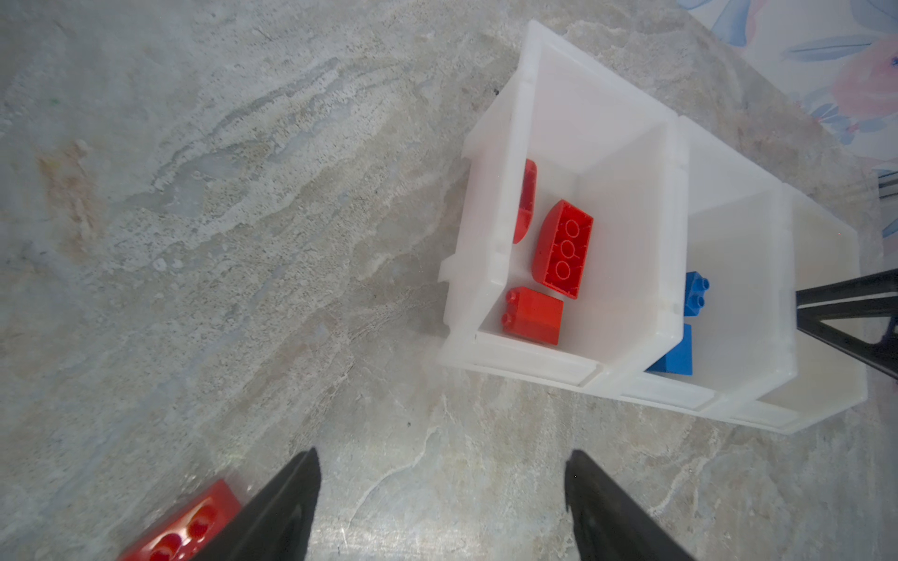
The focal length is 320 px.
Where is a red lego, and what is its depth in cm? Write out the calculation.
Position in the image: (562, 246)
Opposite edges: (553, 289), (571, 204)
Span in pixels = √((571 − 553)² + (289 − 204)²) = 87 px
Real span ≈ 6.2 cm
Depth = focal length × real span / span in pixels = 320 × 6.2 / 87 = 22.8 cm
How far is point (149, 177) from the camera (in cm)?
16.9
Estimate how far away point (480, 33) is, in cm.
25.9
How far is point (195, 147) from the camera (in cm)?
17.8
